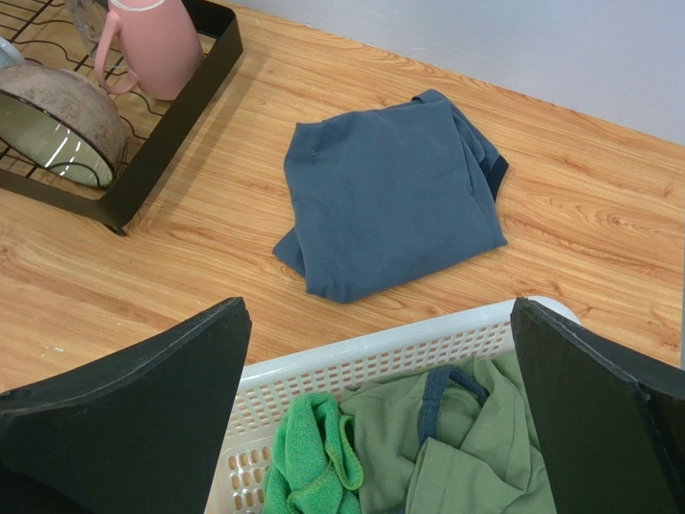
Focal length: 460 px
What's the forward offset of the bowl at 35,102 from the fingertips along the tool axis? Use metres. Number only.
0.250
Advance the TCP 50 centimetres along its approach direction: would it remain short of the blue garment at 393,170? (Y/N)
N
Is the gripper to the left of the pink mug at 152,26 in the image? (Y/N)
N
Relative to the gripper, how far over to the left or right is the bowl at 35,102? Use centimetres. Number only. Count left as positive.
28.4
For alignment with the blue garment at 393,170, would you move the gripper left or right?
right
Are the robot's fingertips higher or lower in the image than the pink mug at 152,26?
lower
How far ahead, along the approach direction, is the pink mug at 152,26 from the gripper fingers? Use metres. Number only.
0.377
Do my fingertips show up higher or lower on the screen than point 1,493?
higher
